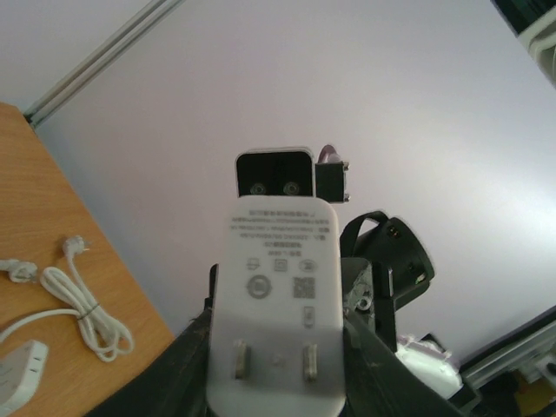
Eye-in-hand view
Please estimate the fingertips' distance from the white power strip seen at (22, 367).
roughly 37 cm

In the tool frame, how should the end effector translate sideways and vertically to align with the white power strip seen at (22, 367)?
25 cm to the left; 22 cm down

